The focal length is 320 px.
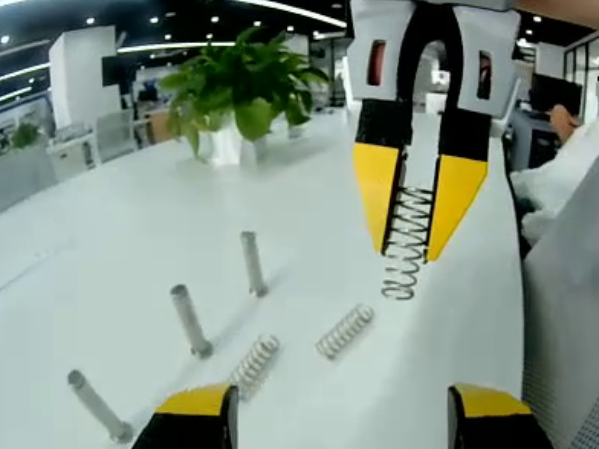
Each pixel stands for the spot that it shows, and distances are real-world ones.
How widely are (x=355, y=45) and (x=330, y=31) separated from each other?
622.2 centimetres

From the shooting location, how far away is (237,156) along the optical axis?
70.3 centimetres

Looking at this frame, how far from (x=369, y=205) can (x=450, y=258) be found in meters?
0.217

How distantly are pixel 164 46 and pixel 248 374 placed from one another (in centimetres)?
610.7

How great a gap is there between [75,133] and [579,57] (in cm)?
726.6

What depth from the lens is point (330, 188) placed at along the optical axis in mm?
526

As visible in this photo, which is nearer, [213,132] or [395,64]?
[395,64]

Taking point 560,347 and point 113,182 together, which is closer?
point 560,347

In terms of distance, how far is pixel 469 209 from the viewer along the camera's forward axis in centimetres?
42.1

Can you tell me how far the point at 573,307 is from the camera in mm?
179

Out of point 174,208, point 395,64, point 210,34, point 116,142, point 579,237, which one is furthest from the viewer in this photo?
point 210,34

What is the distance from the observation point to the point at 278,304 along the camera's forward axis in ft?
0.883

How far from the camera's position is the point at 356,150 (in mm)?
141

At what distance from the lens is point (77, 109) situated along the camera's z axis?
3.704 m

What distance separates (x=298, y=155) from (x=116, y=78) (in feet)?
11.264

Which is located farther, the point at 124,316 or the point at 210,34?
the point at 210,34

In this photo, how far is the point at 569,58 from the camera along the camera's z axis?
3.678 meters

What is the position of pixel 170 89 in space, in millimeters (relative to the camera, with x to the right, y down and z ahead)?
(-323, -334, 706)

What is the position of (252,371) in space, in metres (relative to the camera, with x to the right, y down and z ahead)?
(-0.033, 0.097, 0.199)

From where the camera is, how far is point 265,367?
206 millimetres

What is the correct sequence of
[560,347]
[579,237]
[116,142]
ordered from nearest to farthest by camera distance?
1. [560,347]
2. [579,237]
3. [116,142]

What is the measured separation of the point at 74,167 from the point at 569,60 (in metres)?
7.161

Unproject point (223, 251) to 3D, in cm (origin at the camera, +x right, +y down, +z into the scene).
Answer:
(-8.6, 2.9, 36.0)
